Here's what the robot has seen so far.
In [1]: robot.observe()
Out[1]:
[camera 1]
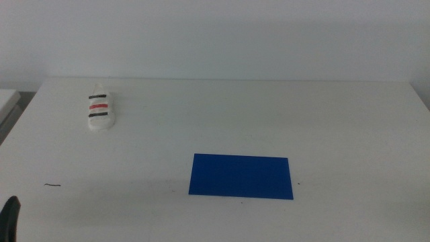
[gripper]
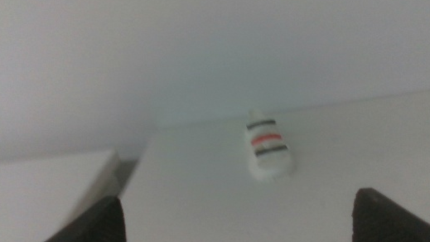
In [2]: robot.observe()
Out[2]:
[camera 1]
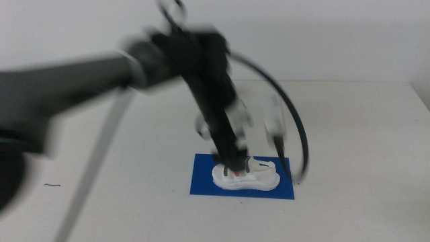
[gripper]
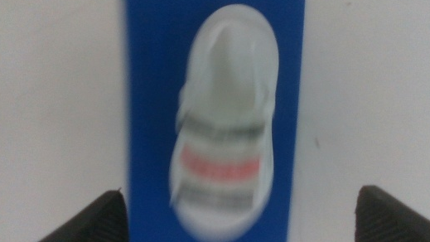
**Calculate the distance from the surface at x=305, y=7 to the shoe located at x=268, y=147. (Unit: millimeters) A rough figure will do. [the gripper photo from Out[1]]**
239 mm

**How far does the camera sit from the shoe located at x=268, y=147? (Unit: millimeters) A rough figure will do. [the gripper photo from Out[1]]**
469 mm

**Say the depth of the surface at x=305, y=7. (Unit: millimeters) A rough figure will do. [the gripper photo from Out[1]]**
568 mm

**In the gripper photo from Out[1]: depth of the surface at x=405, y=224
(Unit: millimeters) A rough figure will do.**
89 mm

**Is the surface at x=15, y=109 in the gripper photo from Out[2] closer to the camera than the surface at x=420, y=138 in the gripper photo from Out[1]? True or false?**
true

